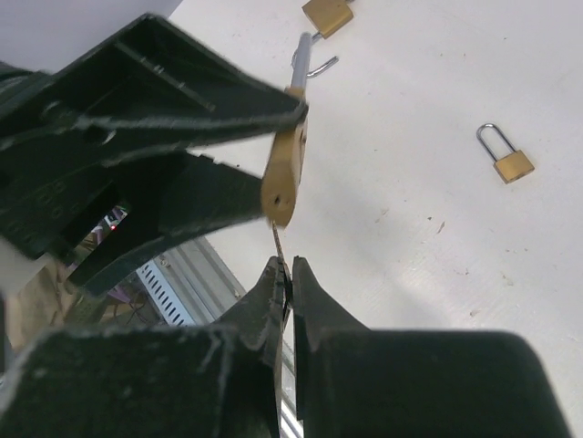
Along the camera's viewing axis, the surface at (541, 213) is 0.371 m out.
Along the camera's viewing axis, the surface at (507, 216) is 0.382 m out.
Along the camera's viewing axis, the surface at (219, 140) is 0.144 m out.
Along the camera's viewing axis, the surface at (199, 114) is 0.143 m out.
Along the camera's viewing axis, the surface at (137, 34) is 0.150 m out.
